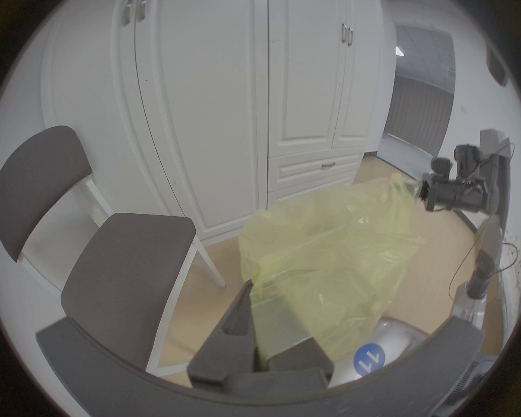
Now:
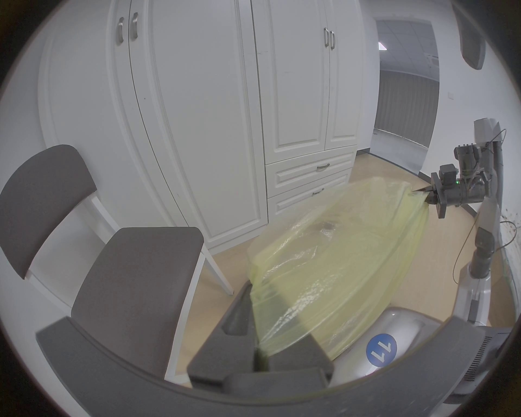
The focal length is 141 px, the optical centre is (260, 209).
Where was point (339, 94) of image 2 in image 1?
[352, 92]
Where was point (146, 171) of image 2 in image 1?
[143, 155]
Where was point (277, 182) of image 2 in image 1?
[279, 177]
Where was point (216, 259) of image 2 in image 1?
[209, 251]
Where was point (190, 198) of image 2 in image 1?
[187, 186]
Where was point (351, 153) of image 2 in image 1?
[358, 154]
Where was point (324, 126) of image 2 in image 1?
[333, 124]
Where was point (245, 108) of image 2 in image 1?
[251, 97]
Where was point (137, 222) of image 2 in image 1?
[133, 208]
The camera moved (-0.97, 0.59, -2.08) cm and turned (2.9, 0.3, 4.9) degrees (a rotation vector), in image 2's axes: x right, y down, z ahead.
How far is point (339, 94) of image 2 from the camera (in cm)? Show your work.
Match in image 1: (352, 92)
Lens distortion: too large to triangulate
Estimated depth ≈ 55.7 cm
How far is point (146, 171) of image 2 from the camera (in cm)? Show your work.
Match in image 1: (143, 155)
Lens distortion: too large to triangulate
Estimated depth ≈ 38.4 cm
